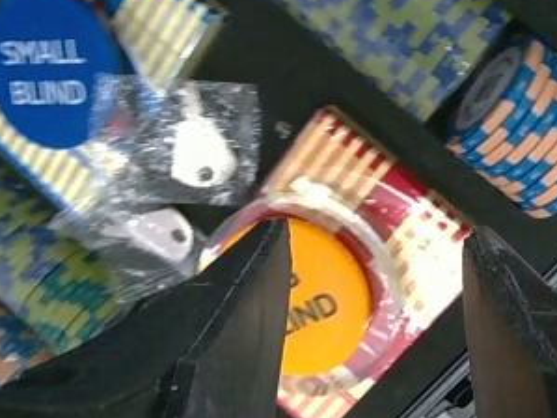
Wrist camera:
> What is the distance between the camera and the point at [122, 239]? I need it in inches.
About 10 in from the camera.
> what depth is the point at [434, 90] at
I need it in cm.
Roughly 18 cm.
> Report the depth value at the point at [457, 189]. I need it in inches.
I'd estimate 8 in.
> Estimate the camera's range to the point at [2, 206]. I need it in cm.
Depth: 27 cm.
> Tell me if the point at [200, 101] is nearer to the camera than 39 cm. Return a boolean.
True
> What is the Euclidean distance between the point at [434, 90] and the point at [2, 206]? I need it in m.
I get 0.16 m.
